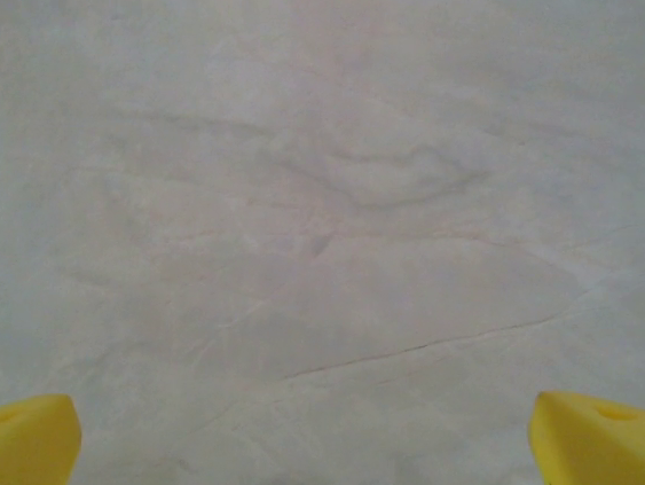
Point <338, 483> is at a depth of 5in.
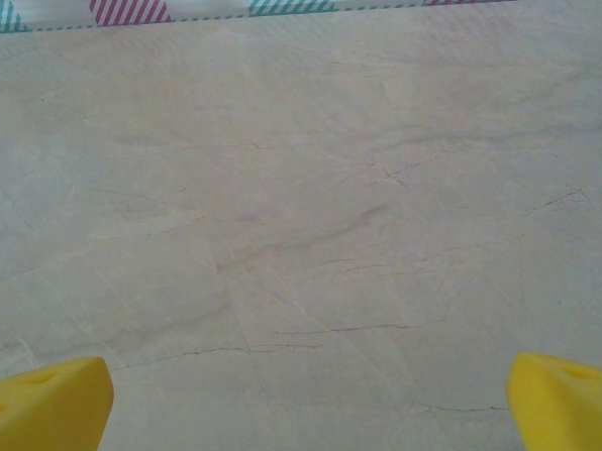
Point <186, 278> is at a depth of 8in.
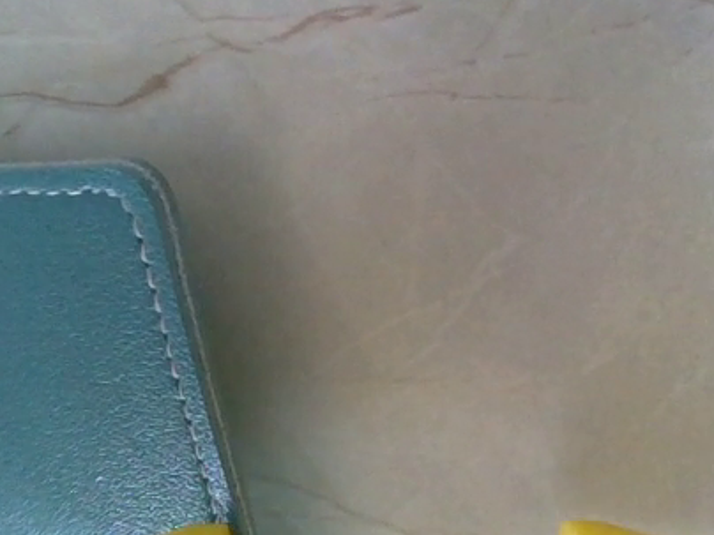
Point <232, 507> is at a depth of 4in.
